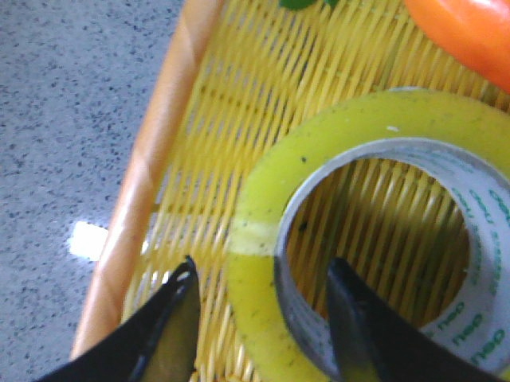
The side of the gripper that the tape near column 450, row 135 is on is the right.
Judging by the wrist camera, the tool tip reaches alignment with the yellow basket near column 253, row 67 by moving up.
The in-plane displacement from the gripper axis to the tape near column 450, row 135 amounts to 60 millimetres to the right and 42 millimetres up.
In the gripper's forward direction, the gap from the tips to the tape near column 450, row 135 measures 21 millimetres.
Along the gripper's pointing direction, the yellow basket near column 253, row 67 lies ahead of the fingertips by 69 millimetres.
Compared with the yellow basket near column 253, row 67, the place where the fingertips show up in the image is lower.
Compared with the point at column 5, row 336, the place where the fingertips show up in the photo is higher.
